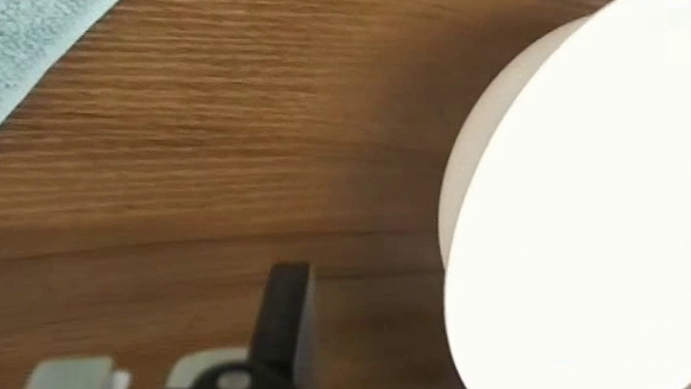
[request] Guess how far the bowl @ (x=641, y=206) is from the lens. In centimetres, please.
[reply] 40.8 cm
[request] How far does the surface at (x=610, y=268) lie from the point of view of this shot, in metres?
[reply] 0.409 m
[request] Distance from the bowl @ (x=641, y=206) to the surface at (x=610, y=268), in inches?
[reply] 1.3 in
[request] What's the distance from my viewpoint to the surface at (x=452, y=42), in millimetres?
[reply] 355 mm
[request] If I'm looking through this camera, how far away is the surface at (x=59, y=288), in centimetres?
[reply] 32.3 cm
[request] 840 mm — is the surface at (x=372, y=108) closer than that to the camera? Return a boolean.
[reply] True
